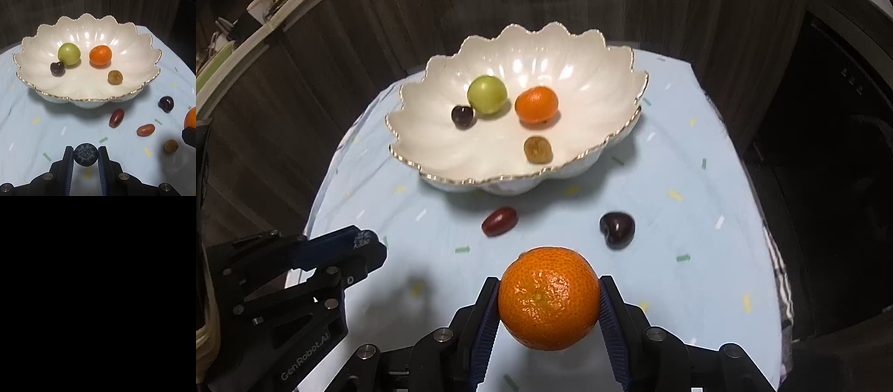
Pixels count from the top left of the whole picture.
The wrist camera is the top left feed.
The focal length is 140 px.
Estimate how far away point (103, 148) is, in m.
0.12
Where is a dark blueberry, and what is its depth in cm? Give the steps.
Location: (86, 155)
Edges: (80, 165), (91, 144)
Size in pixels = sqrt((91 - 80)^2 + (165 - 144)^2) = 24 px
True size ≈ 2.1 cm
Depth = focal length * true size / size in pixels = 140 * 2.1 / 24 = 12.2 cm
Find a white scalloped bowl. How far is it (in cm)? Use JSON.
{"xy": [132, 95], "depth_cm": 18.2}
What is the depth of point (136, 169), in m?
0.19
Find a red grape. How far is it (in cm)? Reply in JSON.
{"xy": [116, 117], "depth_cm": 21.7}
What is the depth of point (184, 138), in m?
0.12
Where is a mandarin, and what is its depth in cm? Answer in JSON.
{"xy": [100, 55], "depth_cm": 25.6}
